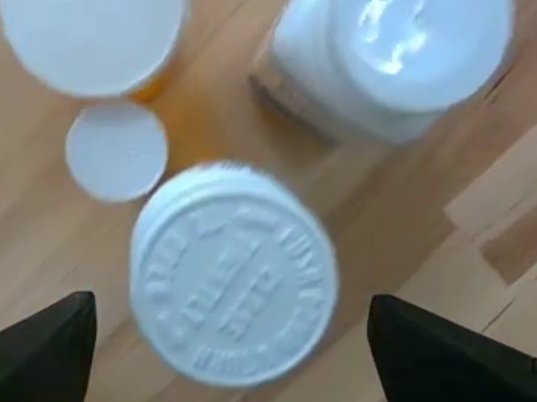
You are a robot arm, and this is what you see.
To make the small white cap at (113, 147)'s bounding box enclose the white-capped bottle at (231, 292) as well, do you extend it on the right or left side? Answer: right
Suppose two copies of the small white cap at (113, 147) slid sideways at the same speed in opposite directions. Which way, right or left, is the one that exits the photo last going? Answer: right
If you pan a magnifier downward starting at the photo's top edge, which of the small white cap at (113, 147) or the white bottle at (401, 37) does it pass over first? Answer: the white bottle
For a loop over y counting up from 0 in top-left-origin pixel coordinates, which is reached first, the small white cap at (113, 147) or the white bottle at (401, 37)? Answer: the white bottle
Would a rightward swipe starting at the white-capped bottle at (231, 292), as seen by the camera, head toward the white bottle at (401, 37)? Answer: yes
